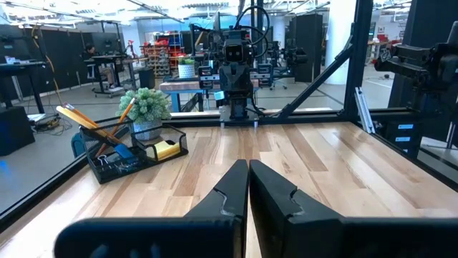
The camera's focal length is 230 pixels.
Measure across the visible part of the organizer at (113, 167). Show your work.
Physical size ≈ 12.8 cm
Edges: (126, 118), (143, 169)
Size in the image = √((143 - 126)² + (169 - 118)²) = 54 px
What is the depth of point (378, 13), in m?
4.076
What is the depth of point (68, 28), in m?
4.268
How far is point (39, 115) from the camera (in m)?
3.614
